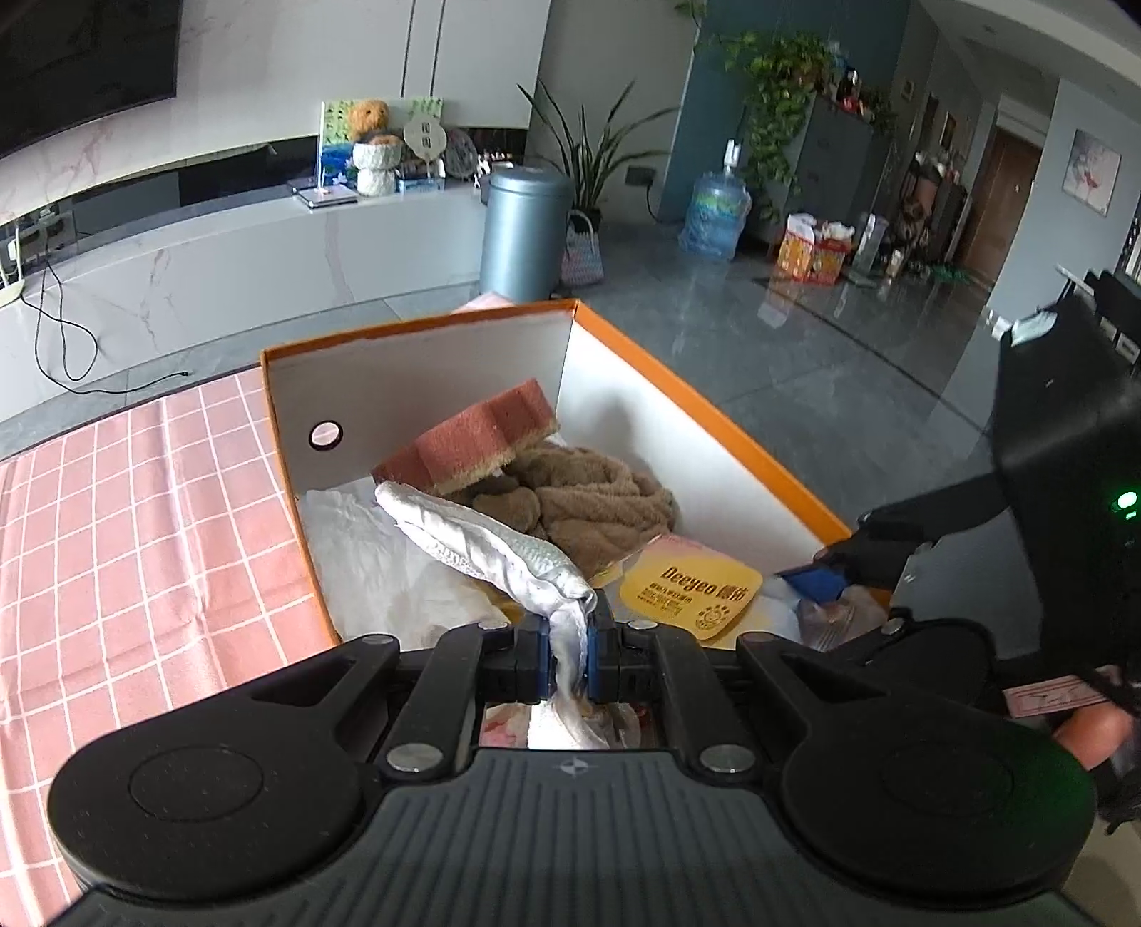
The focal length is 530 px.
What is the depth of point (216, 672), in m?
0.208
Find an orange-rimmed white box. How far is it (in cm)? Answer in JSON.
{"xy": [370, 387], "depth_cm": 28.4}
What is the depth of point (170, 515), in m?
0.273
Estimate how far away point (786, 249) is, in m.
2.282
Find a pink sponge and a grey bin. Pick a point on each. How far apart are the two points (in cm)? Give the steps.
Pink sponge: pixel (465, 448), depth ≈ 23.0 cm
Grey bin: pixel (528, 204), depth ≈ 128.9 cm
Difference in the image plane ≈ 71.0 cm
Depth difference = 128.9 - 23.0 = 105.9 cm
Total distance = √(difference in the image plane² + depth difference²) = √(71.0² + 105.9²) = 127.5 cm
